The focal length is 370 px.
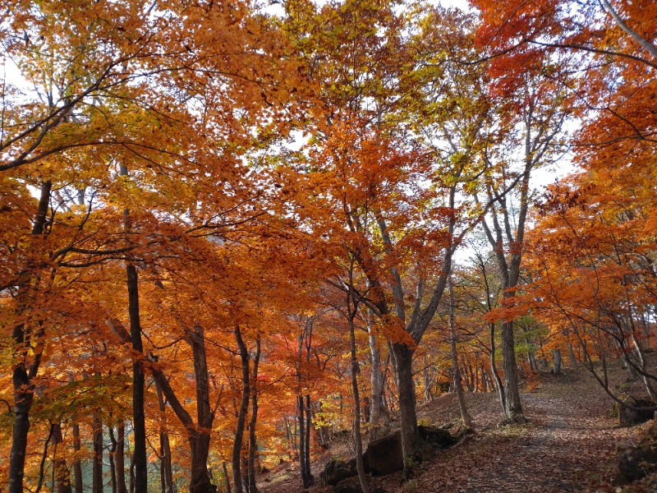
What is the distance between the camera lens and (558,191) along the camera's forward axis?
7688 mm

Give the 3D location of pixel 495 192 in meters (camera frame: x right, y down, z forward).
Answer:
(4.73, -1.52, 10.36)

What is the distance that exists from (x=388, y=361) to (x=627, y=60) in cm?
1691

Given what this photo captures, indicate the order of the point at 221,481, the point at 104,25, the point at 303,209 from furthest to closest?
the point at 221,481
the point at 303,209
the point at 104,25

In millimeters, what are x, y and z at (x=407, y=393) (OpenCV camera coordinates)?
(1975, 3653, 9117)

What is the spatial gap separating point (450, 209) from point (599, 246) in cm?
420

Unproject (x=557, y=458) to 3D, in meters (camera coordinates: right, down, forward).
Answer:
(4.89, 4.54, 7.83)

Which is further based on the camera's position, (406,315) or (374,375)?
(406,315)

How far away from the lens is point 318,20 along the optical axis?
8156 millimetres

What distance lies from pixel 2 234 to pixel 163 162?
270 centimetres

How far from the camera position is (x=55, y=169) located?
5.35 m

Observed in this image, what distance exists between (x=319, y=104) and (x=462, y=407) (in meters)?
12.0

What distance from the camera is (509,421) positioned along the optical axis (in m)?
11.6

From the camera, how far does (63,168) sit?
543 centimetres

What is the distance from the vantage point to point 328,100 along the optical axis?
8898mm

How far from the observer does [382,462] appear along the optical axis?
1071 centimetres

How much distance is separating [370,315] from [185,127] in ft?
26.8

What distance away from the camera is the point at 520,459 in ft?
26.7

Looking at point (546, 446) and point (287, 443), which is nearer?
point (546, 446)

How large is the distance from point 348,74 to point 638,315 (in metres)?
15.2

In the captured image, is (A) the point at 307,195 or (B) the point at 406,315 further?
(B) the point at 406,315

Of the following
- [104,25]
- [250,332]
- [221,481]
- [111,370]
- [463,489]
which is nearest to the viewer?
[104,25]

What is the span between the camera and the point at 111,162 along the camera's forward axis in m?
5.54
